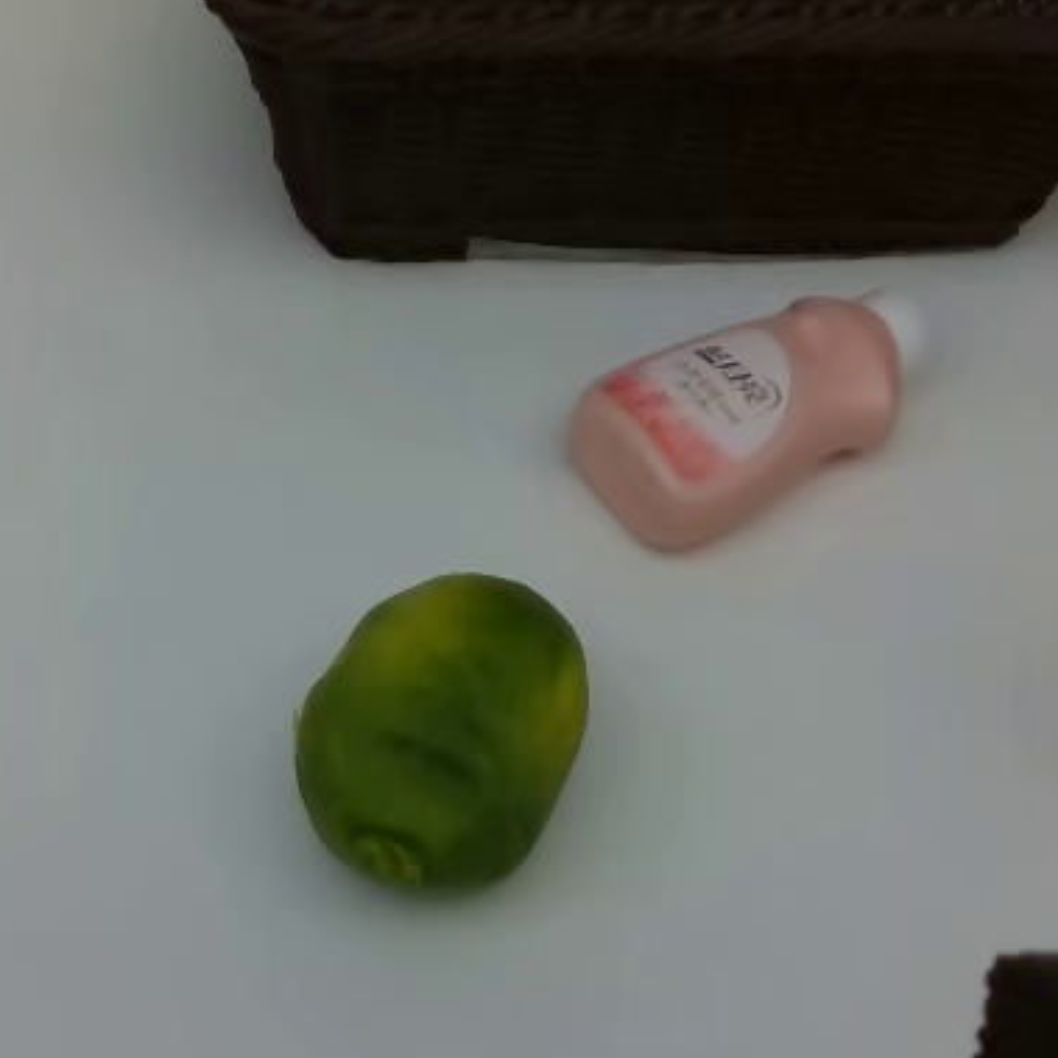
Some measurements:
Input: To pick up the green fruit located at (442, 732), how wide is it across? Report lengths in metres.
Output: Roughly 0.058 metres.
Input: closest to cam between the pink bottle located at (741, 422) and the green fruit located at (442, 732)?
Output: The green fruit is closer.
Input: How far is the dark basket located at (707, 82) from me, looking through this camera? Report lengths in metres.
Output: About 0.445 metres.
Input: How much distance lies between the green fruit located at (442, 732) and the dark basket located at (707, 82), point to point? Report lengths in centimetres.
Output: Close to 19.9 centimetres.
